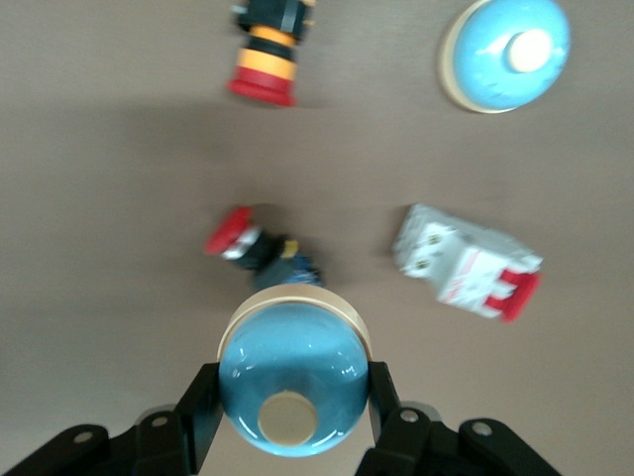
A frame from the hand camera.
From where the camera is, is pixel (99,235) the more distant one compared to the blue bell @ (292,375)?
Yes.
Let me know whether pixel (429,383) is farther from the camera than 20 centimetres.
Yes.
